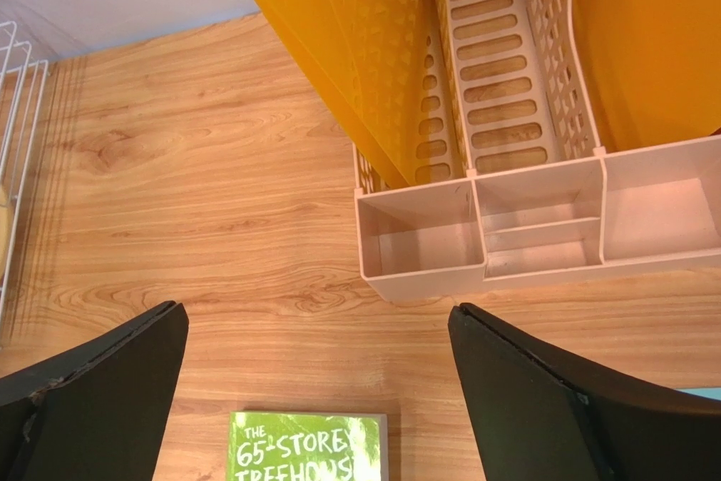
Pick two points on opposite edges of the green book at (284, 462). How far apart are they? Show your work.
Real span: about 13.1 cm
Edges: (227, 462), (387, 462)
Span in the image = 387 - 227 = 160 px
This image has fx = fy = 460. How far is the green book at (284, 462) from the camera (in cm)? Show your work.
Distance from the camera = focal length * real span / span in the image = 460 * 13.1 / 160 = 37.7 cm
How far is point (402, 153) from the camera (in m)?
0.359
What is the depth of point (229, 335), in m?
0.432
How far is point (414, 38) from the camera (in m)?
0.418
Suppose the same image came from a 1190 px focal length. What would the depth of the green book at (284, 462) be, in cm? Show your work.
Distance from the camera = focal length * real span / span in the image = 1190 * 13.1 / 160 = 97.4 cm
